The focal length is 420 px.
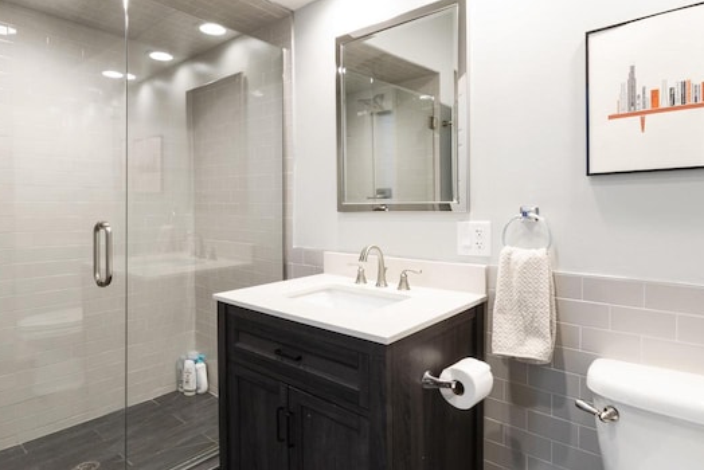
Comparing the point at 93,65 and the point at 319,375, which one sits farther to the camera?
the point at 93,65

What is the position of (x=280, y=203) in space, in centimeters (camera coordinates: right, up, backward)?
(-38, 17, -226)

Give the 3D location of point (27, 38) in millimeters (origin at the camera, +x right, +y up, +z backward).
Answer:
(-1469, 896, -1927)

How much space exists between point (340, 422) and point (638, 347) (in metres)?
0.89

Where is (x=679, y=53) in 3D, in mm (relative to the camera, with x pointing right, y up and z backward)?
(887, 493, -1081)

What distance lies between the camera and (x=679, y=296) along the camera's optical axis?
1.13 meters

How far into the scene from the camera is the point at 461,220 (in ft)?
5.13

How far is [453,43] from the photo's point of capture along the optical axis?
5.04 ft

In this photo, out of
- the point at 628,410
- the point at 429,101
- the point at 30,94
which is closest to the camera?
the point at 628,410

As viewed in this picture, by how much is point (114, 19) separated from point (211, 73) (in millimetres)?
469

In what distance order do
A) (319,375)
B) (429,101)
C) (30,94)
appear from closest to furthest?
(319,375)
(429,101)
(30,94)

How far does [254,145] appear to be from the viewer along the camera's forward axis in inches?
89.9

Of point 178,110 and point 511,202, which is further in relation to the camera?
point 178,110

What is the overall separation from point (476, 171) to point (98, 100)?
183 cm

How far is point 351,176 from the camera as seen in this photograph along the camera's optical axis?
6.28ft

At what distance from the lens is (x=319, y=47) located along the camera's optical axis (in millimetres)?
2031

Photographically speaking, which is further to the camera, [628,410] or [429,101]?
[429,101]

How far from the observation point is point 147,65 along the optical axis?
2027mm

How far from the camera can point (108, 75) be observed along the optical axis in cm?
205

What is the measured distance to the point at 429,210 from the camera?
164 centimetres

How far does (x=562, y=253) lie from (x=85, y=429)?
7.52ft

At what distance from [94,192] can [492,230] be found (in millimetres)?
1889

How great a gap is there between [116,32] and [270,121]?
81cm
